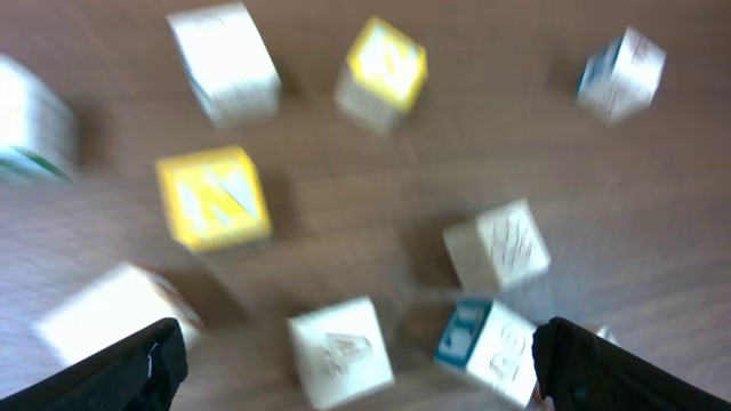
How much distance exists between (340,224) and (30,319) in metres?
0.119

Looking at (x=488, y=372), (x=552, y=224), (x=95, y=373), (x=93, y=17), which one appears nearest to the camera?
(x=95, y=373)

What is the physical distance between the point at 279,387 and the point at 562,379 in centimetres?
10.5

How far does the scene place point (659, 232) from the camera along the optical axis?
22.6 centimetres

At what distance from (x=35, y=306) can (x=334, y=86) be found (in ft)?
0.499

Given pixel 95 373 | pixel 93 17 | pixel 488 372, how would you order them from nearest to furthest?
1. pixel 95 373
2. pixel 488 372
3. pixel 93 17

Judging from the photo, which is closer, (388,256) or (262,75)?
(262,75)

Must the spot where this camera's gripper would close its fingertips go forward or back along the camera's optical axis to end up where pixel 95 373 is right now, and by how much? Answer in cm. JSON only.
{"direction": "back", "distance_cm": 2.9}

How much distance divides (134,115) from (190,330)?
0.095 m

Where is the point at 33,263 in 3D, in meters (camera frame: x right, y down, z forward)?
(-0.122, 0.021, 0.135)

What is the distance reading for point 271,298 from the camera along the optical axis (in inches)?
6.08

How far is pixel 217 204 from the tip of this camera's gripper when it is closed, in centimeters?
7.0

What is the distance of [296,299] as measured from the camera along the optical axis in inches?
6.18

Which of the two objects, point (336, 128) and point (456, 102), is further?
point (456, 102)

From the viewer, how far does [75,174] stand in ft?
0.480

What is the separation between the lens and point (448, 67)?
0.698 ft

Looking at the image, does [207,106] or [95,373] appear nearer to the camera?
[95,373]

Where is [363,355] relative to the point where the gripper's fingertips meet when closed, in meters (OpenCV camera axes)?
(0.000, 0.019, 0.034)

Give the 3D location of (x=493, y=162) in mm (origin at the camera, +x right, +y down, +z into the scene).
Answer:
(71, -24, 204)

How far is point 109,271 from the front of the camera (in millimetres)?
141

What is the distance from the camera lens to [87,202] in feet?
0.475

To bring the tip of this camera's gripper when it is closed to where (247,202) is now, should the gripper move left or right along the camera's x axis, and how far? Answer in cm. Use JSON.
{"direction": "left", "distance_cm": 4.1}

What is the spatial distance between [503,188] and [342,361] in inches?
5.03

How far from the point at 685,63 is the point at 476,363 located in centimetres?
29.7

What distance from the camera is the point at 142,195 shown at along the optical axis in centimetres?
15.1

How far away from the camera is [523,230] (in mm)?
162

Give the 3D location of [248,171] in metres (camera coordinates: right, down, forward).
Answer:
(-0.043, -0.013, 0.135)
